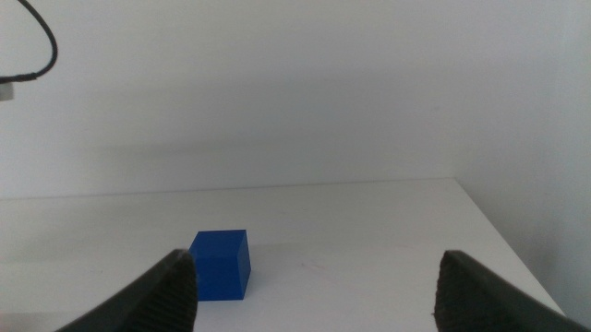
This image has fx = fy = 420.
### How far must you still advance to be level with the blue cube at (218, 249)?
About 0.252 m

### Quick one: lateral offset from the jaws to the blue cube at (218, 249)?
0.081 m to the left

